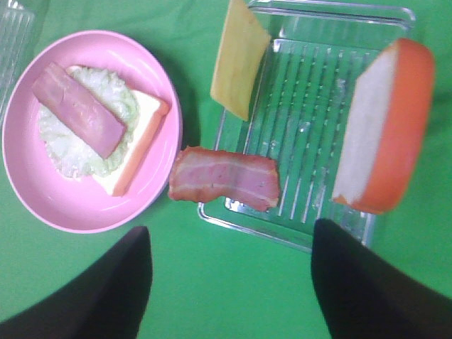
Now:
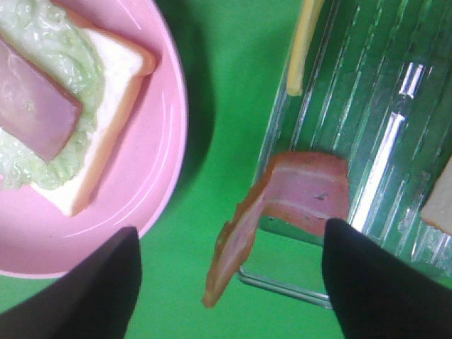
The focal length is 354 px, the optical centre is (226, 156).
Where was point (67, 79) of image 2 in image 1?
[121, 114]
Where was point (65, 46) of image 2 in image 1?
[122, 98]
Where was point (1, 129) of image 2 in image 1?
[82, 141]
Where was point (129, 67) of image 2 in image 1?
[153, 107]
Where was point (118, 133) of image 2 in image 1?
[144, 148]
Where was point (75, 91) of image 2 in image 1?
[124, 120]
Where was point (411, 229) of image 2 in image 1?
[322, 207]
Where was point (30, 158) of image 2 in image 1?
[95, 158]
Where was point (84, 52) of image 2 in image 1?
[131, 100]
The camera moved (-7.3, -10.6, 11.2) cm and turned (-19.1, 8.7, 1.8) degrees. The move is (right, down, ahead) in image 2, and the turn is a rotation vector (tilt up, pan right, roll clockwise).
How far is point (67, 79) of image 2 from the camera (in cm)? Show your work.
Match in image 1: (121, 114)
Lens distortion: small
With the camera's turn undone = (121, 114) rotated by (19.1, -8.7, -1.8) degrees = (40, -18)
Shift in y = -18 − 79 = -97 px
Pixels from centre = -18 − 156 = -174 px
Depth = (focal length × move down − pixels from centre × move ahead) / shift = (354 × (-10.6) − (-174) × 11.2) / (-97) = (-3752.4 − (-1948.8)) / (-97) = -1803.6 / (-97) = 18.6 cm
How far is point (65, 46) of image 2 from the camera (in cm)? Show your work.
Match in image 1: (122, 98)
Lens distortion: small
With the camera's turn undone = (122, 98) rotated by (19.1, -8.7, -1.8) degrees = (38, -39)
Shift in y = -39 − 46 = -85 px
Pixels from centre = -39 − 156 = -195 px
Depth = (focal length × move down − pixels from centre × move ahead) / shift = (354 × (-10.6) − (-195) × 11.2) / (-85) = (-3752.4 − (-2184)) / (-85) = -1568.4 / (-85) = 18.5 cm
